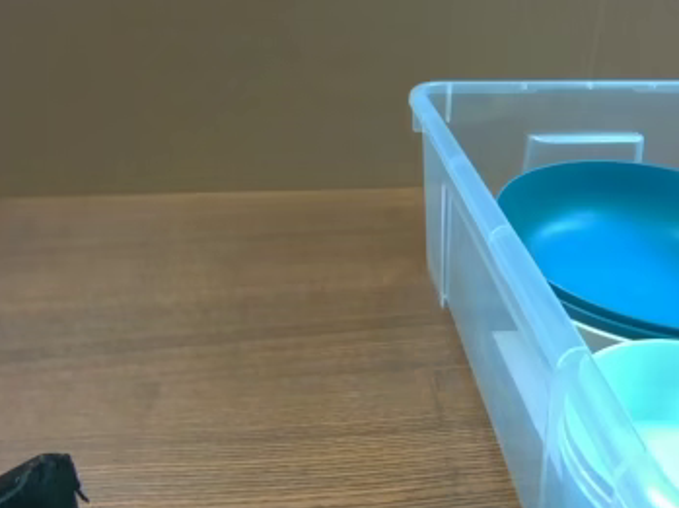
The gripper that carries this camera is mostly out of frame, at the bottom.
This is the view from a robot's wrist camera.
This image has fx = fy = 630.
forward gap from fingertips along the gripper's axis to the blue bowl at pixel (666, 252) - 33 centimeters
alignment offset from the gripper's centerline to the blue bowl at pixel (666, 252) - 20 centimeters right, then 12 centimeters down
